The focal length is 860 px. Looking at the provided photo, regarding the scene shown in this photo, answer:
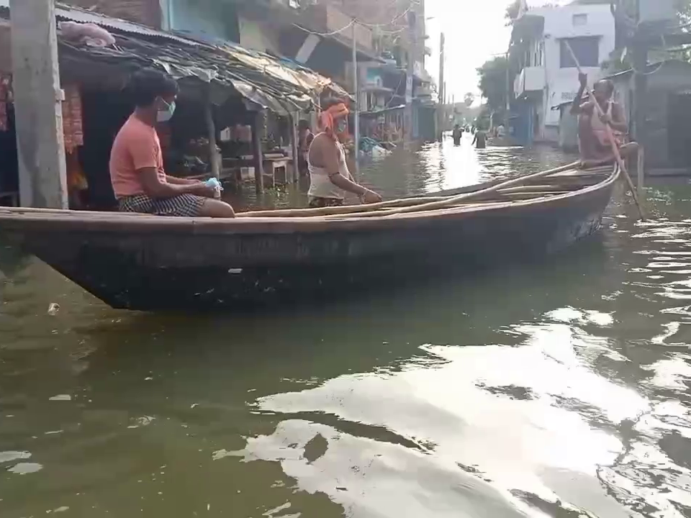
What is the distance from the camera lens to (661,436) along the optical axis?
149 inches

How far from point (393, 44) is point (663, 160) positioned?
2383cm

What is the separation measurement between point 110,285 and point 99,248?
1.06ft

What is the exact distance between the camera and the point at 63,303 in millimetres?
6635

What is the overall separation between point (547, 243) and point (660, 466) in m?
4.54

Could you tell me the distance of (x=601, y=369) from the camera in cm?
478

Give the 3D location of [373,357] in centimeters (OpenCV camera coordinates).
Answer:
(17, 59, 511)

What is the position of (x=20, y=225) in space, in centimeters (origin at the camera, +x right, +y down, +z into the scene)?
(-180, -19, 480)

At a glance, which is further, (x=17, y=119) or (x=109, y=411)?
(x=17, y=119)

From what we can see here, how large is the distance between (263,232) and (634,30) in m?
13.5

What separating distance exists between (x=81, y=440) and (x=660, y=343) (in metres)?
3.44

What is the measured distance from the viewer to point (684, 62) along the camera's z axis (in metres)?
18.2

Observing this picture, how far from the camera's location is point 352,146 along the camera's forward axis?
84.8ft

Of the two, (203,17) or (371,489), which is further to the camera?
(203,17)

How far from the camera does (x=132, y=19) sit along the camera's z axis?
663 inches

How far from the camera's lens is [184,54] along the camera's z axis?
1292cm

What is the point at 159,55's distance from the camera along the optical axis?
11.8 m

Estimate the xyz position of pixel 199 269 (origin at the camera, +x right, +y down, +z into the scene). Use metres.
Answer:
(-0.91, 0.07, 5.37)

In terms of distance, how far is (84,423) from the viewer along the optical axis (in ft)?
13.5

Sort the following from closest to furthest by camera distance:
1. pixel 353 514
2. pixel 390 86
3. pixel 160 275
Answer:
pixel 353 514 < pixel 160 275 < pixel 390 86

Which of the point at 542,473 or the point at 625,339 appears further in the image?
the point at 625,339

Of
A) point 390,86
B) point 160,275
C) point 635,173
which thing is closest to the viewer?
point 160,275

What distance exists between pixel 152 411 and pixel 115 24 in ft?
34.1
